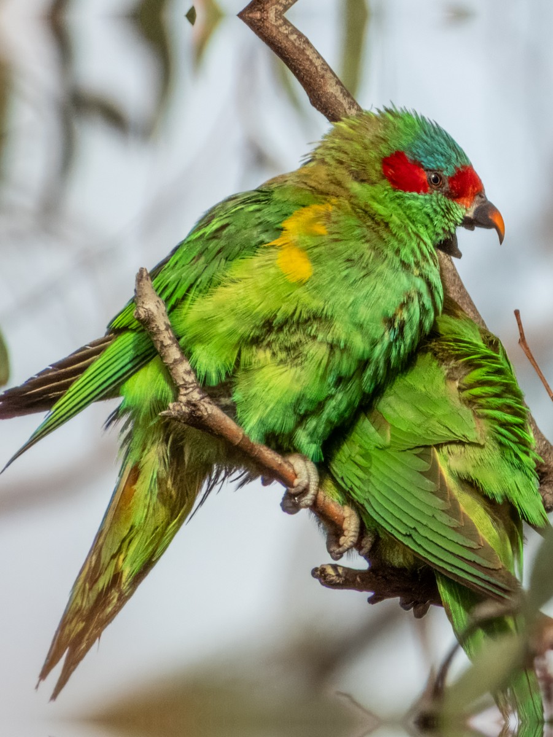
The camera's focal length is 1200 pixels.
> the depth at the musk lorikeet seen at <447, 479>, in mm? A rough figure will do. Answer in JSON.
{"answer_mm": 342}
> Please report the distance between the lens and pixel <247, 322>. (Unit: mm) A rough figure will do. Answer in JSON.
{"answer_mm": 340}
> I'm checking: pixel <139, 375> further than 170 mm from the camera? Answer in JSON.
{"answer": true}
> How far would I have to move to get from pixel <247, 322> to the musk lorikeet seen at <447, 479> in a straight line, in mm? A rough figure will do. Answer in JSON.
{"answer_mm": 72}
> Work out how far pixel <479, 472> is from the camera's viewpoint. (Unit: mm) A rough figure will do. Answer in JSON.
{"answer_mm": 345}
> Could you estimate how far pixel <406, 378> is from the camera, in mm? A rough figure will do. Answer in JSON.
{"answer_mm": 364}
